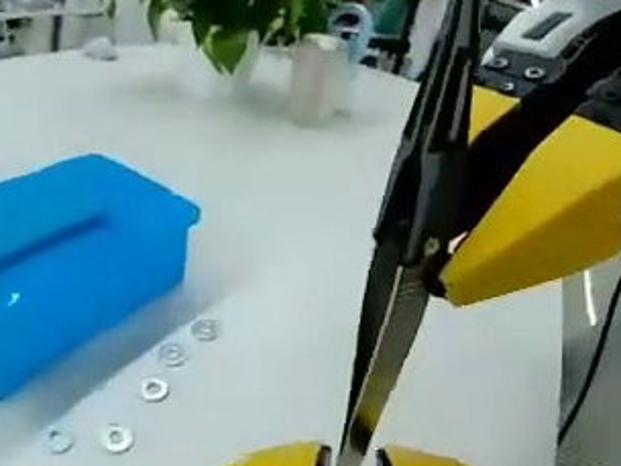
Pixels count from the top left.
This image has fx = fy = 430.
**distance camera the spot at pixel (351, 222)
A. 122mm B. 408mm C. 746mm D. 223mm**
B. 408mm

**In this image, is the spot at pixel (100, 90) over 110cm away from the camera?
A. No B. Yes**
A. No

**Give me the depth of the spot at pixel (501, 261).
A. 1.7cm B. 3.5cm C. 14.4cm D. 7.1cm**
D. 7.1cm

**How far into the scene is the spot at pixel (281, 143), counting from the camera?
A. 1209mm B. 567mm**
B. 567mm

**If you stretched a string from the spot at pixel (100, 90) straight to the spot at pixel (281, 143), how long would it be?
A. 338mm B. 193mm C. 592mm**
A. 338mm

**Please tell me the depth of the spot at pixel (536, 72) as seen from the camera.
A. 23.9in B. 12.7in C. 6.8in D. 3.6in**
D. 3.6in

